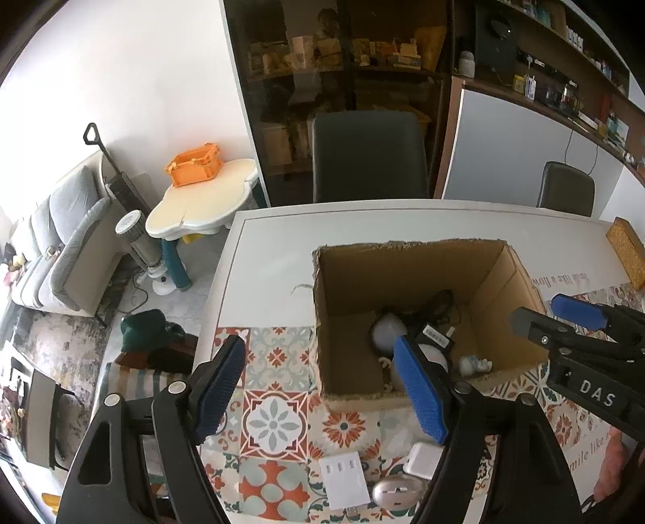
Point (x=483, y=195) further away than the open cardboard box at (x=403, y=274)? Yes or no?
Yes.
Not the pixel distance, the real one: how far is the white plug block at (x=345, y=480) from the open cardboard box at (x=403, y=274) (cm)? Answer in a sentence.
Going straight from the white plug block at (x=345, y=480) to the open cardboard box at (x=403, y=274) covers 25.5 centimetres.
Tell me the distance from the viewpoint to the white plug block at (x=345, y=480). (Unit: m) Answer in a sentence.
The z-distance from the camera to the white plug block at (x=345, y=480) is 0.213 metres.
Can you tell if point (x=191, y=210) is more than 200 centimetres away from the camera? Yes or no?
No.
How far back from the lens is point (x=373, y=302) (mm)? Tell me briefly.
The z-distance from the camera to point (x=373, y=302) is 325 millimetres.
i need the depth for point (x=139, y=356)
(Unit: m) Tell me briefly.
In camera coordinates, point (x=139, y=356) has a depth of 0.306 metres.
